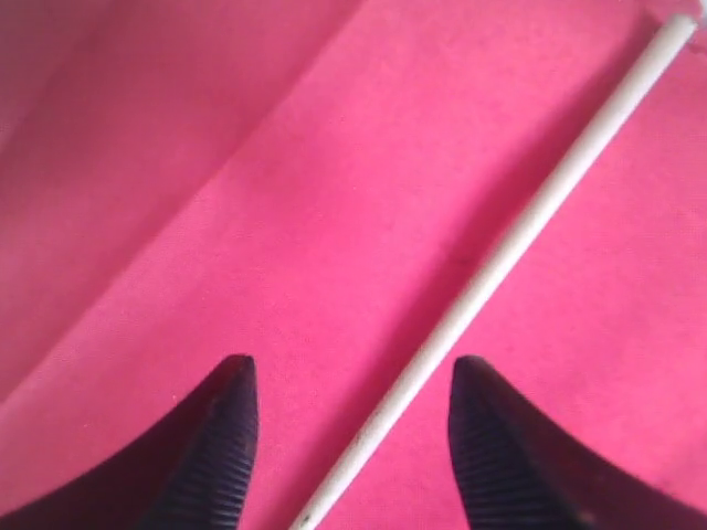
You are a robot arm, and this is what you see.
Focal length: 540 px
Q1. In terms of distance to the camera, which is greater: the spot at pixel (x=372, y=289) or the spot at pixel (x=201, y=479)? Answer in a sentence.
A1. Of the spot at pixel (x=372, y=289) and the spot at pixel (x=201, y=479), the one farther from the camera is the spot at pixel (x=372, y=289).

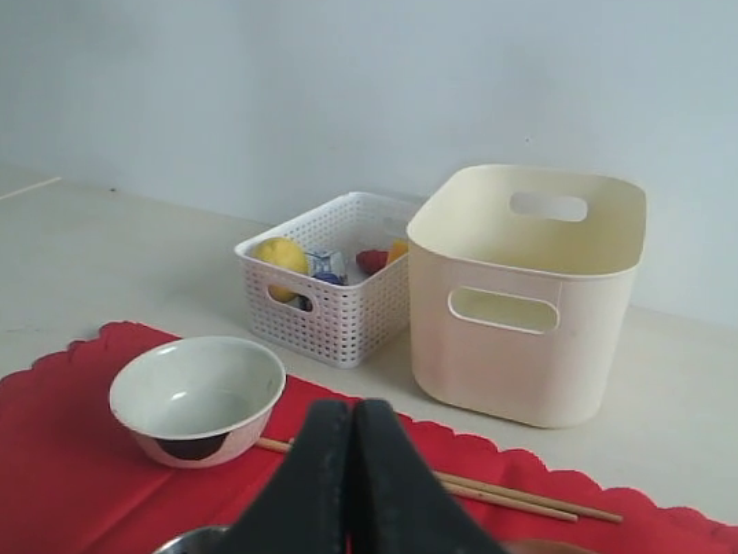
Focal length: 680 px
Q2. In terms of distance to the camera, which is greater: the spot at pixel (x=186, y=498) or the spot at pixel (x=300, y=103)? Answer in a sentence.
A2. Of the spot at pixel (x=186, y=498) and the spot at pixel (x=300, y=103), the one farther from the camera is the spot at pixel (x=300, y=103).

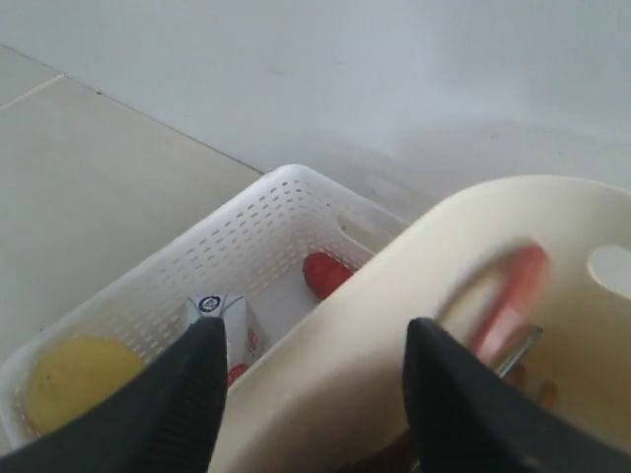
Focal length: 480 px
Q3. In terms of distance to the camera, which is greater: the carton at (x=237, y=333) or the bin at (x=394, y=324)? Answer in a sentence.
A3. Of the carton at (x=237, y=333) and the bin at (x=394, y=324), the one farther from the camera is the carton.

